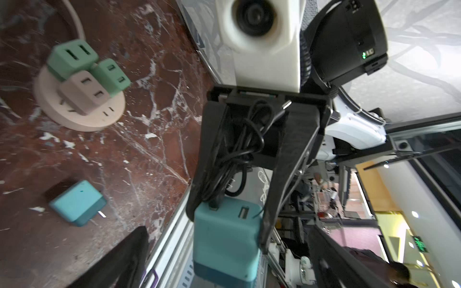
If something moved straight from the lens to each object at the same pace, which trip, to the power strip or the teal charger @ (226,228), would be slower? the power strip
Which side of the gripper, from the camera's view, would a correct description put the power strip on, right or left? left
If a sonar at the camera pinged, whose echo would come back first, the teal charger or the power strip? the teal charger
Scanning upward from the bottom edge of the image, which of the teal plug cube @ (72,57) or the teal charger do you hit first? the teal charger
To make space for a caption beside the teal charger, away from the teal plug cube @ (72,57), should the image be padded on the right or left edge? right
In standard image coordinates, is the x value of the power strip greater than half the image width? no
